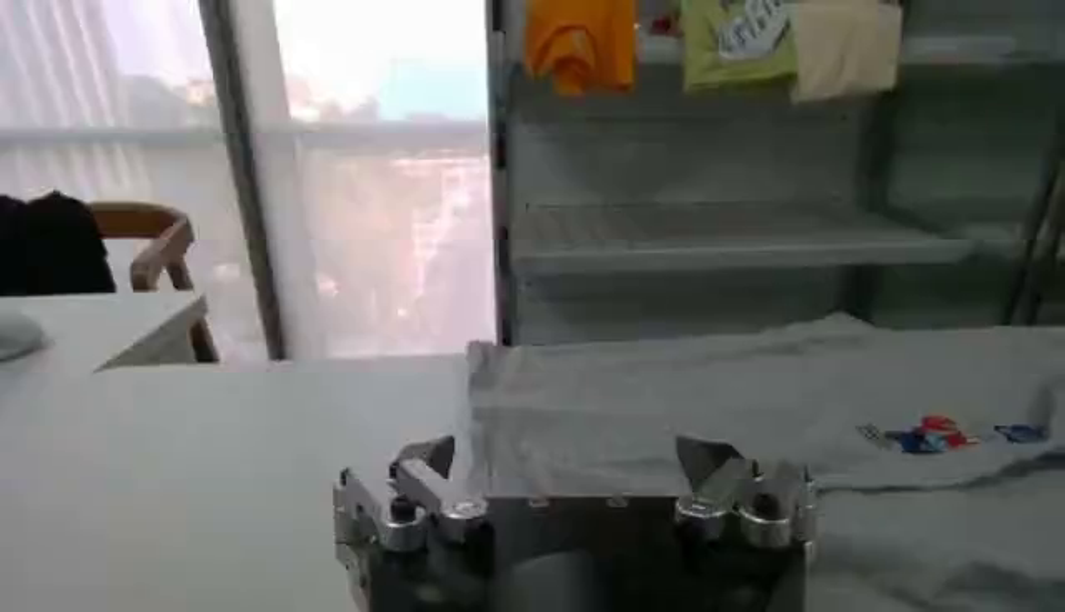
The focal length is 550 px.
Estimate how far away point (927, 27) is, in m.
1.18
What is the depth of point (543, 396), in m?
0.41
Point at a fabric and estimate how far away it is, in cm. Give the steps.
Position in the image: (578, 32)
Edges: (525, 48), (634, 48)
Size in pixels = 634 − 525 = 109 px
Real size ≈ 18.1 cm
Depth = focal length × real size / size in pixels = 550 × 18.1 / 109 = 91.3 cm
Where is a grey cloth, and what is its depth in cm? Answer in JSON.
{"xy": [941, 537], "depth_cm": 27.7}
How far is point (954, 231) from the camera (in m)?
1.15
